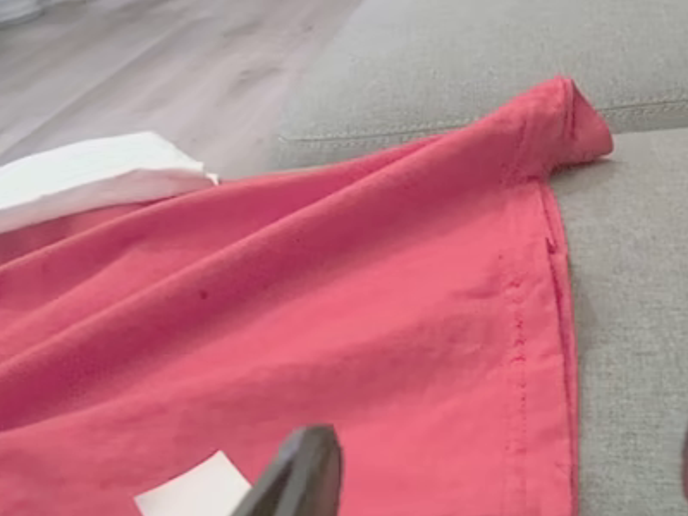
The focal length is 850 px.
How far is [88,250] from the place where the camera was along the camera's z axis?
1.137 feet

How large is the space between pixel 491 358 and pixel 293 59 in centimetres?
204.7

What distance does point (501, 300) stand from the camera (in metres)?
0.261

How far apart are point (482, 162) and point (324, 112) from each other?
1.059 ft

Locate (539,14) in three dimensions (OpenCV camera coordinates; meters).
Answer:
(0.156, -0.192, 0.686)

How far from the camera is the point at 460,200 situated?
34.5 cm

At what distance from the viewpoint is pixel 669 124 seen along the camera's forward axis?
565 mm

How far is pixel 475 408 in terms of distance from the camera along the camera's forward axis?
232 millimetres

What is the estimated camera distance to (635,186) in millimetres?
349

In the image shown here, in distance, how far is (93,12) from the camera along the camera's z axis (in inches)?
131.70

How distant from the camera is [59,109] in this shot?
224.6cm

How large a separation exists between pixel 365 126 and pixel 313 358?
1.309ft

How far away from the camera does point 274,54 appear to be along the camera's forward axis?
2318 millimetres

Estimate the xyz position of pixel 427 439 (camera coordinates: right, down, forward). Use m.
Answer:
(0.022, 0.049, 0.225)

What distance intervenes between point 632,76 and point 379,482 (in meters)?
0.453

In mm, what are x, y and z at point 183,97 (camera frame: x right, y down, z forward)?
(-357, -362, 2122)

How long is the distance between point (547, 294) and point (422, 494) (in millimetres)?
85
